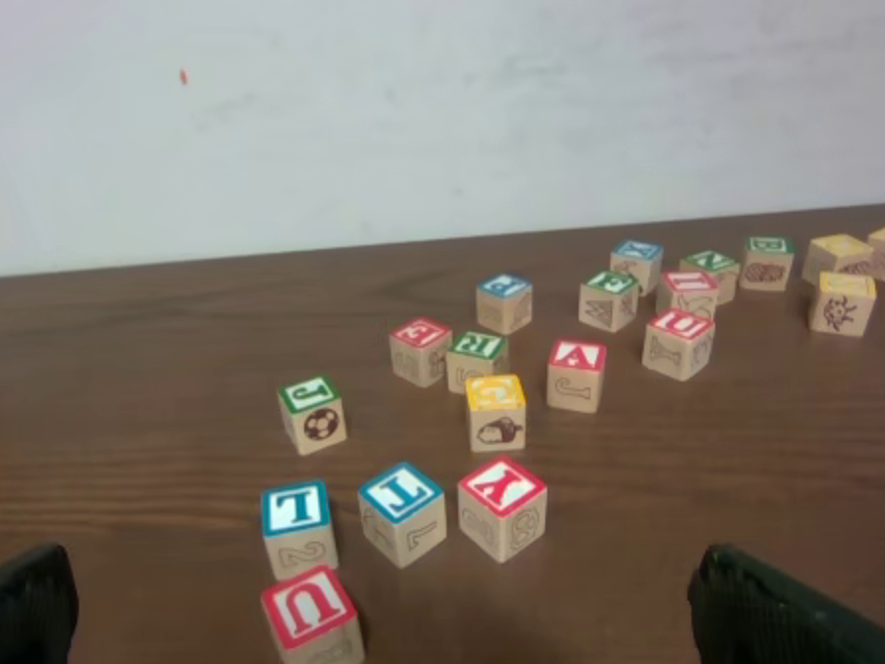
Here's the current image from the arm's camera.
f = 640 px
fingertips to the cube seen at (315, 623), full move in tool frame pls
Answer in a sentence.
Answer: Using the gripper's own axes, the move from the fingertips to the cube seen at (315, 623) is 0.023m to the left, 0.125m down and 0.102m forward.
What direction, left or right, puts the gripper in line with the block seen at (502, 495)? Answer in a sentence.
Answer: The side of the gripper that the block seen at (502, 495) is on is the right.
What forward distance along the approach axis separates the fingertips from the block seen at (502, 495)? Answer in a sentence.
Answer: To be level with the block seen at (502, 495), the gripper must still advance 0.160m.
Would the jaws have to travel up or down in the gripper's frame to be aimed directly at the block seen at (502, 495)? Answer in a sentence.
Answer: In the gripper's own frame, the vertical direction toward the block seen at (502, 495) is down.
